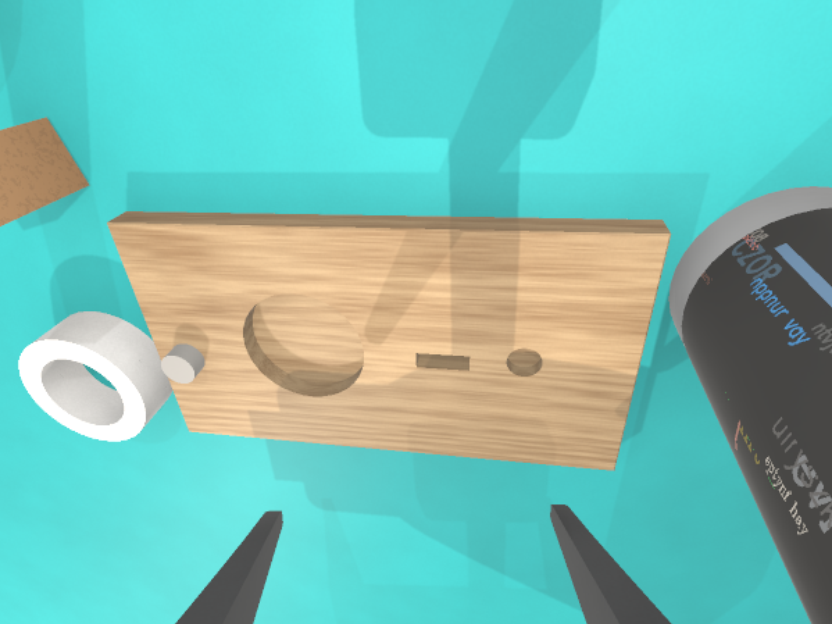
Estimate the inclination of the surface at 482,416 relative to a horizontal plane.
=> 0 deg
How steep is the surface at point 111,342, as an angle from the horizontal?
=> 90 deg
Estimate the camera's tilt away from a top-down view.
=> 33 deg
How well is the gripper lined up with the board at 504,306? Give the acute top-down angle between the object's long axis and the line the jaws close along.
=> 2 deg
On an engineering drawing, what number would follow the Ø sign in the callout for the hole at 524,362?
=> 1 cm
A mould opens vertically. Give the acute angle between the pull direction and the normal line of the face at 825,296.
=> 90 deg
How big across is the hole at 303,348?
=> 4 cm
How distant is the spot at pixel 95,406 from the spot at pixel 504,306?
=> 17 cm
